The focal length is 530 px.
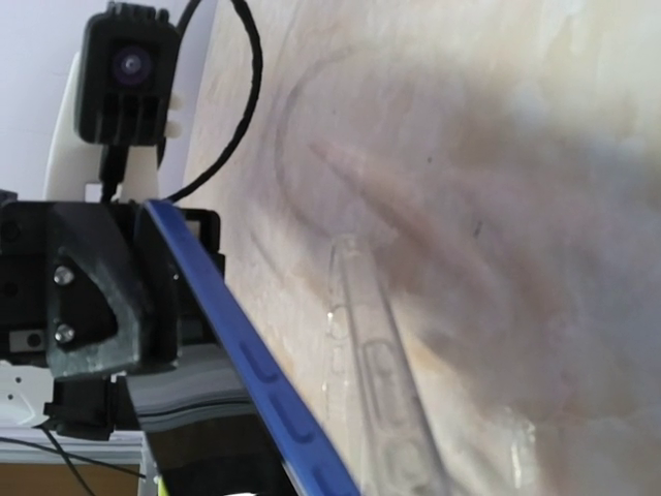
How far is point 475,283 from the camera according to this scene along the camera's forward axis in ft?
0.495

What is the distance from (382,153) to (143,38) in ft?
0.333

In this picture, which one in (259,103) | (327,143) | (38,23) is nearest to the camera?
(327,143)

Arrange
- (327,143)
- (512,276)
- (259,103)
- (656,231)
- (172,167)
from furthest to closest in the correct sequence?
(172,167), (259,103), (327,143), (512,276), (656,231)

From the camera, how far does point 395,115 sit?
0.201 m

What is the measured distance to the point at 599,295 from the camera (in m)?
0.111

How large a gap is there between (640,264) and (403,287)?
0.093 metres

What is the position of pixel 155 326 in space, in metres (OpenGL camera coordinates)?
(-0.045, -0.020, -0.134)

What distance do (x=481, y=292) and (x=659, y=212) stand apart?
59 mm

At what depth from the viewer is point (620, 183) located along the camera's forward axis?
10.9 centimetres

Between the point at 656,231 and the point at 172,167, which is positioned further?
the point at 172,167

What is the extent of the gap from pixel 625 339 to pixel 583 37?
0.075 meters

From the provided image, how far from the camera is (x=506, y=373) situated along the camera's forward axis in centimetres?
13.5

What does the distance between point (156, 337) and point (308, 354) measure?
5.06 inches

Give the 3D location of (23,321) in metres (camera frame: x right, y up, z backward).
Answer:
(-0.118, -0.029, -0.188)

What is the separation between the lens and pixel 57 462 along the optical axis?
0.756 m

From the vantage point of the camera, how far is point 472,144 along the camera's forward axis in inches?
6.22

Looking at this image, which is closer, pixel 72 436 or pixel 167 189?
pixel 72 436

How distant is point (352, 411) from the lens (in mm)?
209

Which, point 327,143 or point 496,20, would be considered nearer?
point 496,20

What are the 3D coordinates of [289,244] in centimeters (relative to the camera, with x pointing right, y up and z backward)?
(-2.0, 0.2, -29.1)

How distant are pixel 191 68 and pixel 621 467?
0.649m

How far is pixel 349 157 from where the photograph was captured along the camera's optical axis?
23.4 cm
